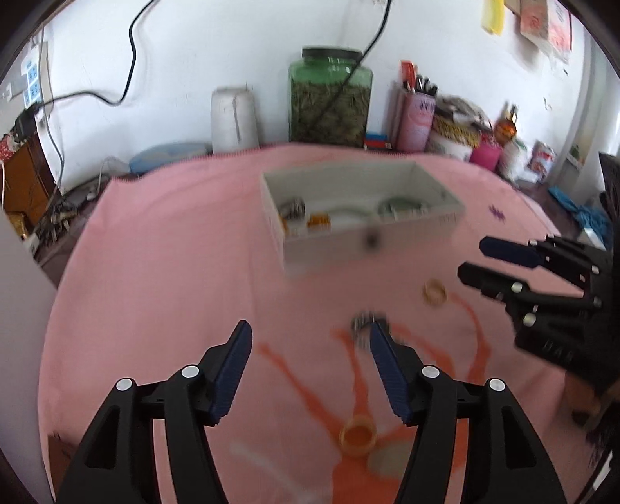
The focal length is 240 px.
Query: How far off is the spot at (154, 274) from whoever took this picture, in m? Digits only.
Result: 0.185
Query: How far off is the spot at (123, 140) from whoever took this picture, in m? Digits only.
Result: 0.305
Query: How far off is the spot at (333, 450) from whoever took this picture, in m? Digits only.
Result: 0.103
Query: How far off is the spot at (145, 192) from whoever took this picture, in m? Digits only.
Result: 0.253
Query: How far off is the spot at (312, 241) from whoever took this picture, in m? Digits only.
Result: 0.165
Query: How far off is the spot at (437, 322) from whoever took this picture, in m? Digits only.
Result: 0.164
